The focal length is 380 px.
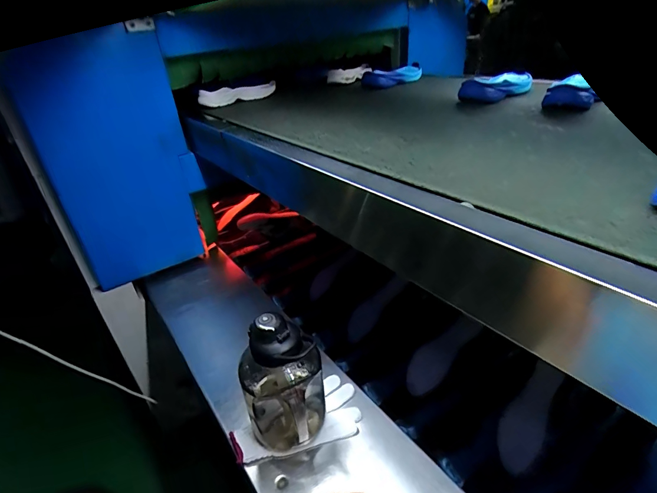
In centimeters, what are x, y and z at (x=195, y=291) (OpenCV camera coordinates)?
(-36.4, 12.2, 103.8)

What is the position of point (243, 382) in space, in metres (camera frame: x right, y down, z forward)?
(-0.133, 0.214, 0.597)

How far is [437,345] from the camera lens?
31.00 inches

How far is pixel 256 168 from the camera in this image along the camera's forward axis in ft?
2.548

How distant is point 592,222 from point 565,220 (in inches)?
0.86

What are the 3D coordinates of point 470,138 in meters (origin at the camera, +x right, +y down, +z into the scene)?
(0.242, -0.183, 0.644)

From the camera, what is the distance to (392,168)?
1.774 feet

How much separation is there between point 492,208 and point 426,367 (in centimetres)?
46.3

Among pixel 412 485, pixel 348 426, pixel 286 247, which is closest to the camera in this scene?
pixel 412 485

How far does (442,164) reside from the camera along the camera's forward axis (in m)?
0.535

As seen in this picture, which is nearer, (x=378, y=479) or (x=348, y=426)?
(x=378, y=479)

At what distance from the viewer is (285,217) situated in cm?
137.3

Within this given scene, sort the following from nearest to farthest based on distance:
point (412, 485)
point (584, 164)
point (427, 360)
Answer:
1. point (584, 164)
2. point (412, 485)
3. point (427, 360)

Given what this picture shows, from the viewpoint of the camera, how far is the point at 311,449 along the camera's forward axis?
2.031ft

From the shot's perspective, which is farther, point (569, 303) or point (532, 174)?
point (569, 303)

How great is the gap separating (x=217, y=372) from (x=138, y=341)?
1.862 ft

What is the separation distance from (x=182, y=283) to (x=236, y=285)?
14.8 centimetres

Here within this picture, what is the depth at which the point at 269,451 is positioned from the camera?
61.2 cm

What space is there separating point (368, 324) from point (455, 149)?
0.470m

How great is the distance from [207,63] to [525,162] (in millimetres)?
771

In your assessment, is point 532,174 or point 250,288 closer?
point 532,174

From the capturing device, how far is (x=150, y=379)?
130.8cm

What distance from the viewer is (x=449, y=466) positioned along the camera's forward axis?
0.616 m
